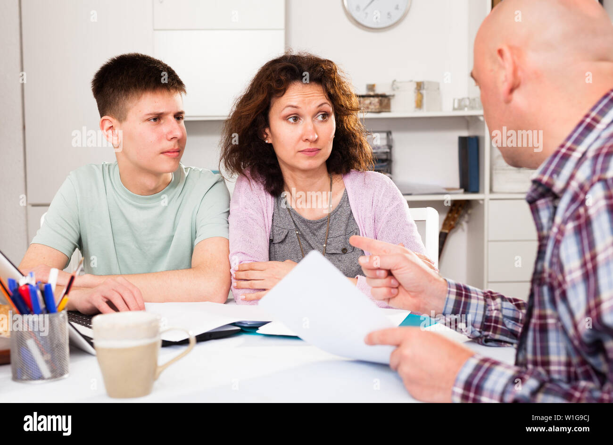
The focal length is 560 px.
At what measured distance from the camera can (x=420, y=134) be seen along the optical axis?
11.4 ft

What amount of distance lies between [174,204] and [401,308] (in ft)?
2.72

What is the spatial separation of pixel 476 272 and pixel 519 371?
284 cm

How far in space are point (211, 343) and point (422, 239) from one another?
1903 mm

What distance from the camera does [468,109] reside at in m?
3.13

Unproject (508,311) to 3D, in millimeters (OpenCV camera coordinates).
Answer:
(331, 145, 921)

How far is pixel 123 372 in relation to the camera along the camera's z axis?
0.66m

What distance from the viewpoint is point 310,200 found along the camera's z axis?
1740mm

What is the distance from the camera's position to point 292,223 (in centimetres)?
168

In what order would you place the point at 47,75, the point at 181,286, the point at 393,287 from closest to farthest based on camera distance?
the point at 393,287, the point at 181,286, the point at 47,75

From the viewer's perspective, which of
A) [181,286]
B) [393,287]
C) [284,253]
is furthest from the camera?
[284,253]

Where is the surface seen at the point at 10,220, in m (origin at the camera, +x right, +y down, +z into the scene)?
(-1.68, -0.01, 3.18)

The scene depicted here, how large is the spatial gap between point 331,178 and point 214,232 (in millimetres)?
448

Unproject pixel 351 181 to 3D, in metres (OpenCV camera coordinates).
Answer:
(0.14, -0.13, 1.75)

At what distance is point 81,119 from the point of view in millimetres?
2992

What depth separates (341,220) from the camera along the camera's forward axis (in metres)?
1.69

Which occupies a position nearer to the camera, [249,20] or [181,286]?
[181,286]

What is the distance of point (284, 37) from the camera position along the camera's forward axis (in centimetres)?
308

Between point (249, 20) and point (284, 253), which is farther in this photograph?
point (249, 20)

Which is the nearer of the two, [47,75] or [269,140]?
[269,140]

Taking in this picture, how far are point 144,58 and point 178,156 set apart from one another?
33 cm

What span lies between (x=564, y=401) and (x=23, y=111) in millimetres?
3173

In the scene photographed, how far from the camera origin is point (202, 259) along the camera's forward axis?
56.8 inches
